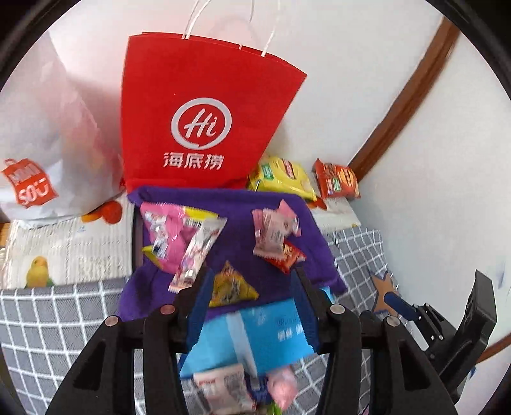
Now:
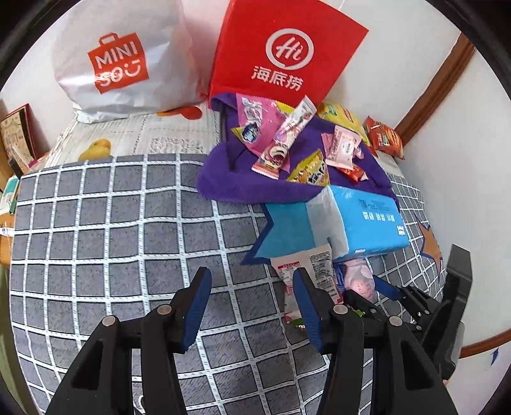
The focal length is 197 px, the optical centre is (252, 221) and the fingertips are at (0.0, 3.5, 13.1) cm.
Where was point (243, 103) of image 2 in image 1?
[148, 220]
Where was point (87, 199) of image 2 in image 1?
[45, 328]
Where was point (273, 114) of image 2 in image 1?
[178, 233]
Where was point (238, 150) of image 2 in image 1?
[151, 272]
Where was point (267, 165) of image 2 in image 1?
[181, 286]
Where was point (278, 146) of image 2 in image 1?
[185, 272]
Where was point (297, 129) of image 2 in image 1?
[204, 250]
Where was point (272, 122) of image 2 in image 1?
[177, 243]
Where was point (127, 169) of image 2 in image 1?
[64, 302]
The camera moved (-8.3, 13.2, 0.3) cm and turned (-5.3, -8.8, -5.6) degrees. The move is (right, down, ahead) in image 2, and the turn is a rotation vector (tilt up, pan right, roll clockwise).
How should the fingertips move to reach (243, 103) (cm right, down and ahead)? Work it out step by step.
In image 1: (148, 220)
Lens distortion: too large to triangulate
Depth by eye: about 23.9 cm
Right of the camera: about -1.2 cm
Down from the camera: about -16.5 cm
Offset = (right, down, depth) - fingertips = (-1.2, -16.5, 23.9) - (0.0, 3.5, 13.1) = (-1.2, -20.0, 10.8) cm
Is that point where the fingertips would close? no
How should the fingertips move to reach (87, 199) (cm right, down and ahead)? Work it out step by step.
In image 1: (45, 328)
Lens distortion: too large to triangulate
Depth by eye: about 16.9 cm
Right of the camera: about -19.1 cm
Down from the camera: about -2.6 cm
Offset = (right, down, depth) - fingertips = (-19.1, -2.6, 16.9) - (0.0, 3.5, 13.1) = (-19.1, -6.1, 3.8) cm
Is that point where the fingertips would close? no
